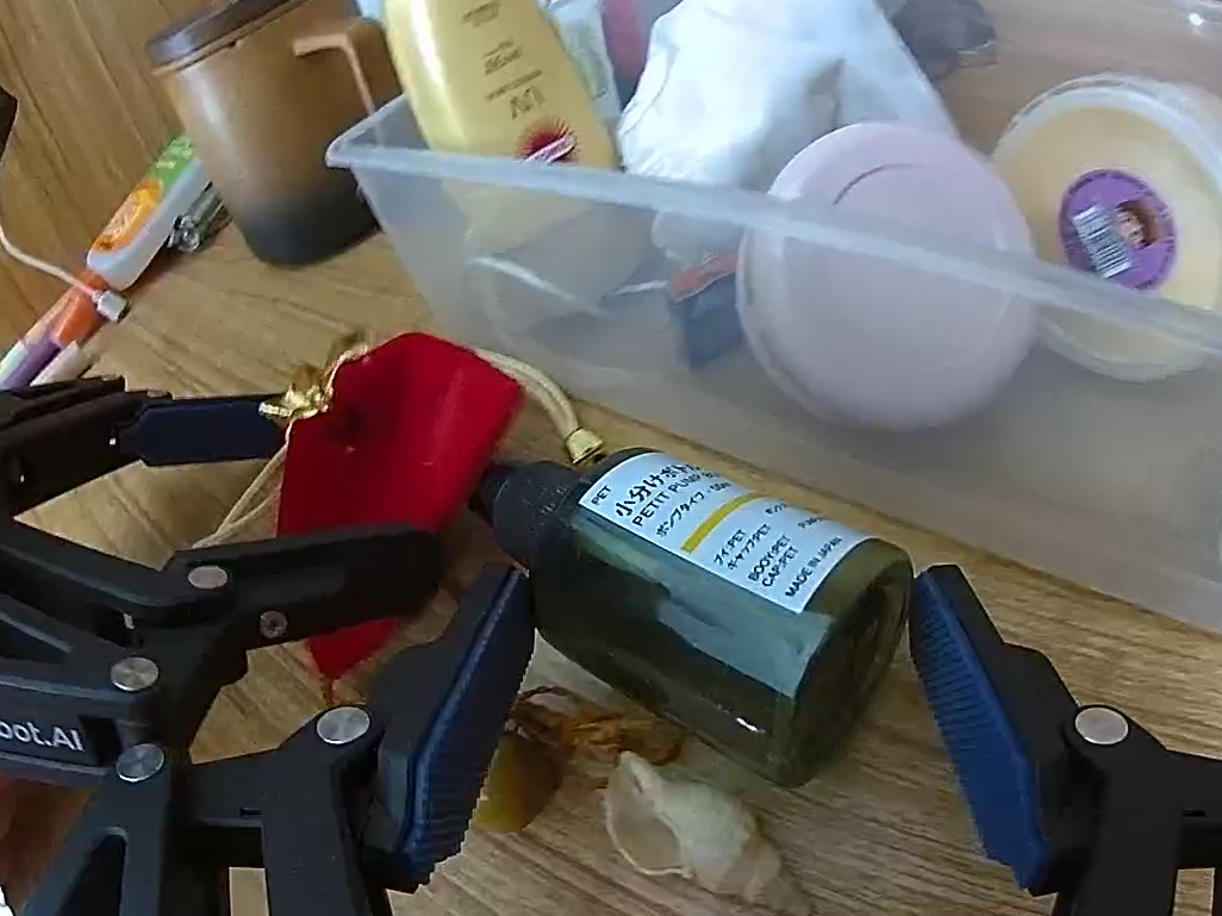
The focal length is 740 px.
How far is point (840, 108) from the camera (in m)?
0.186
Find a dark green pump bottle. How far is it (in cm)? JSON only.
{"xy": [730, 609], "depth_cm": 9.4}
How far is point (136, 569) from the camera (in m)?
0.087
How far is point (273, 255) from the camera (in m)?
0.266
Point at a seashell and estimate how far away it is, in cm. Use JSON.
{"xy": [671, 824], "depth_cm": 10.4}
